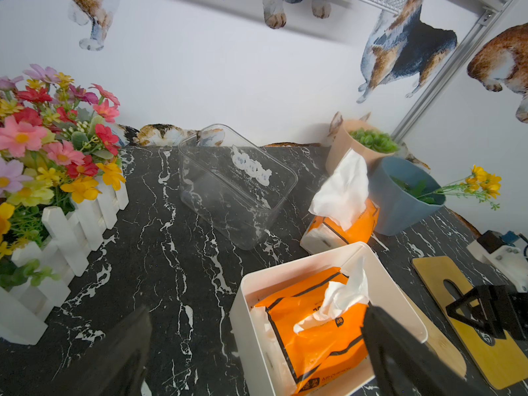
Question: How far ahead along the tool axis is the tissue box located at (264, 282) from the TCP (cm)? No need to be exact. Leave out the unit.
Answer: 14

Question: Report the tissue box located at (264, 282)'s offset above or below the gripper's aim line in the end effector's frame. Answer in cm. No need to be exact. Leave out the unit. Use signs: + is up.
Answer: -13

